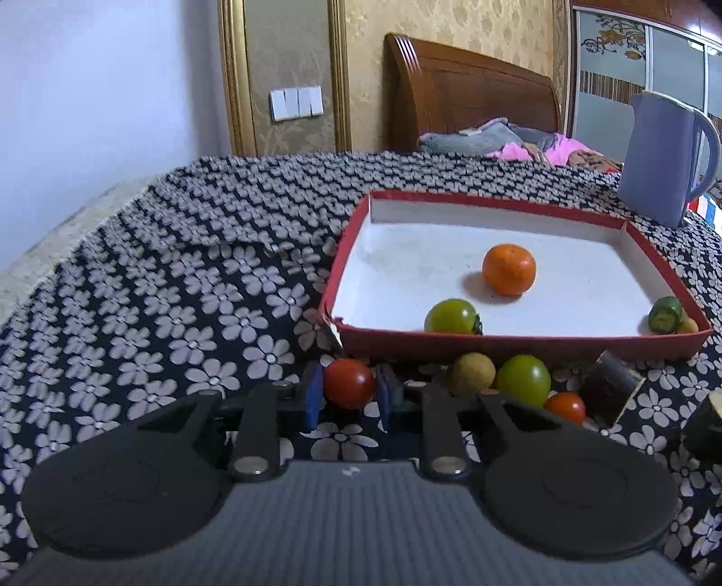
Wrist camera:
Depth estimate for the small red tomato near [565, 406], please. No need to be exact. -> approx. 143 mm
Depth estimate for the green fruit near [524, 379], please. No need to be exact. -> approx. 155 mm
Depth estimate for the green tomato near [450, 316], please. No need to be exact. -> approx. 192 mm
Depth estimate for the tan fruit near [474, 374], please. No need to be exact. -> approx. 167 mm
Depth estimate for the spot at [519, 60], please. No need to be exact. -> approx. 1592 mm
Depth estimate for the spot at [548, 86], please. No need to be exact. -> approx. 1822 mm
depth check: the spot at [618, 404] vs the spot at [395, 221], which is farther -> the spot at [395, 221]
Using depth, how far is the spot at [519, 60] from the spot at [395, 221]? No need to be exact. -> approx. 2141 mm
